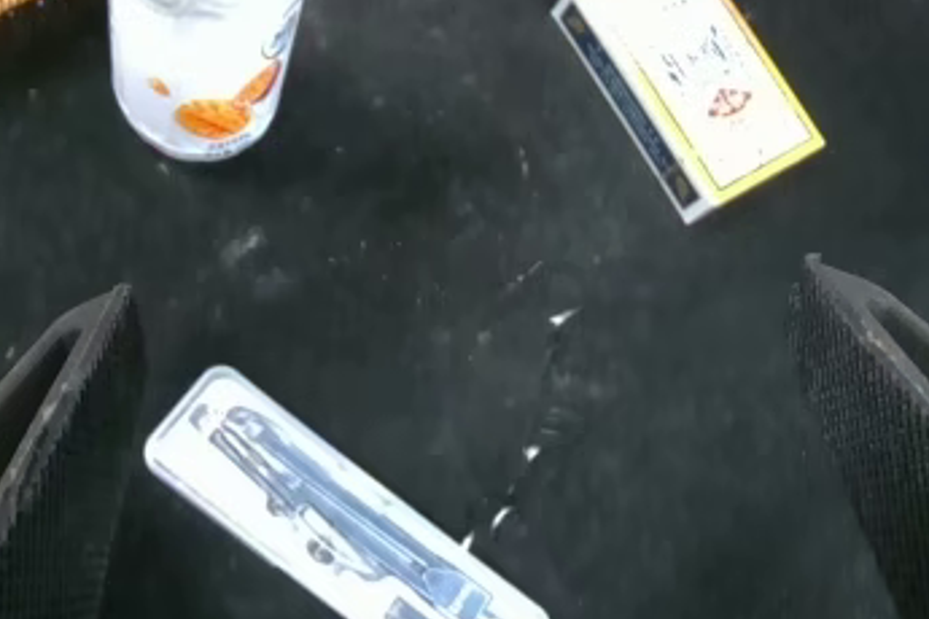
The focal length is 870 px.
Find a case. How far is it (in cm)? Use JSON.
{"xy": [346, 536], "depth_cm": 24.5}
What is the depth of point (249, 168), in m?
0.280
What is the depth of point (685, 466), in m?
0.291
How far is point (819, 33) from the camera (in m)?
0.365
